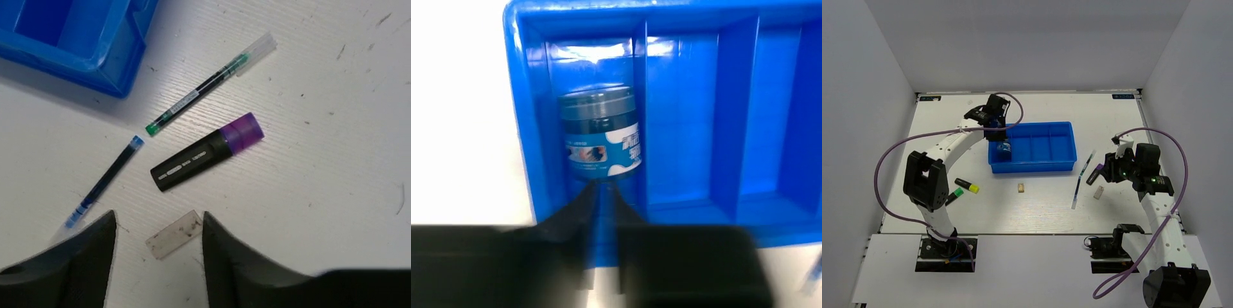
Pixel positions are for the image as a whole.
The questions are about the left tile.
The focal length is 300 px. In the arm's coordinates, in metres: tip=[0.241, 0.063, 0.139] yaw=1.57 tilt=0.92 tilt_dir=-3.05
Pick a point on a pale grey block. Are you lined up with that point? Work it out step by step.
Pale grey block: pixel (174, 234)
Going straight down, the gripper lands at: (181, 206)
Gap right in the picture ≈ -0.005 m
Gap up in the picture ≈ -0.025 m
Picture right, in the arm's axes = (cos(yaw), sin(yaw)) = (cos(1.57), sin(1.57)) = (0.001, 1.000)
Picture up, in the arm's axes = (-sin(yaw), cos(yaw)) = (-1.000, 0.001)
Move = gap right × picture right + gap up × picture up = -0.005 × (0.001, 1.000) + (-0.025) × (-1.000, 0.001) = (0.025, -0.005) m
New position = tip + move = (0.241, 0.063) + (0.025, -0.005) = (0.266, 0.058) m
Distance to move = √(0.025² + (-0.005)²) = 0.025 m
Lined up (within 0.02 m)? 0.025 ≥ 0.02, so no
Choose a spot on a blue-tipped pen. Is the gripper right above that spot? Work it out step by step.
Blue-tipped pen: pixel (103, 184)
Going straight down, the gripper lands at: (181, 206)
Gap right in the picture ≈ -0.075 m
Gap up in the picture ≈ 0.020 m
Picture right, in the arm's axes = (cos(yaw), sin(yaw)) = (cos(1.57), sin(1.57)) = (0.001, 1.000)
Picture up, in the arm's axes = (-sin(yaw), cos(yaw)) = (-1.000, 0.001)
Move = gap right × picture right + gap up × picture up = -0.075 × (0.001, 1.000) + 0.020 × (-1.000, 0.001) = (-0.020, -0.075) m
New position = tip + move = (0.241, 0.063) + (-0.020, -0.075) = (0.221, -0.012) m
Distance to move = √((-0.020)² + (-0.075)²) = 0.078 m
Lined up (within 0.02 m)? 0.078 ≥ 0.02, so no
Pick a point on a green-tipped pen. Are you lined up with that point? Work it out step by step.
Green-tipped pen: pixel (212, 79)
Going straight down, the gripper lands at: (181, 206)
Gap right in the picture ≈ 0.028 m
Gap up in the picture ≈ 0.116 m
Picture right, in the arm's axes = (cos(yaw), sin(yaw)) = (cos(1.57), sin(1.57)) = (0.001, 1.000)
Picture up, in the arm's axes = (-sin(yaw), cos(yaw)) = (-1.000, 0.001)
Move = gap right × picture right + gap up × picture up = 0.028 × (0.001, 1.000) + 0.116 × (-1.000, 0.001) = (-0.116, 0.028) m
New position = tip + move = (0.241, 0.063) + (-0.116, 0.028) = (0.125, 0.091) m
Distance to move = √((-0.116)² + 0.028²) = 0.119 m
Lined up (within 0.02 m)? 0.119 ≥ 0.02, so no
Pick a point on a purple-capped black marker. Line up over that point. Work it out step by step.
Purple-capped black marker: pixel (204, 154)
Going straight down, the gripper lands at: (181, 206)
Gap right in the picture ≈ 0.021 m
Gap up in the picture ≈ 0.047 m
Picture right, in the arm's axes = (cos(yaw), sin(yaw)) = (cos(1.57), sin(1.57)) = (0.001, 1.000)
Picture up, in the arm's axes = (-sin(yaw), cos(yaw)) = (-1.000, 0.001)
Move = gap right × picture right + gap up × picture up = 0.021 × (0.001, 1.000) + 0.047 × (-1.000, 0.001) = (-0.047, 0.021) m
New position = tip + move = (0.241, 0.063) + (-0.047, 0.021) = (0.194, 0.084) m
Distance to move = √((-0.047)² + 0.021²) = 0.051 m
Lined up to begin with (within 0.02 m)? 0.051 ≥ 0.02, so no
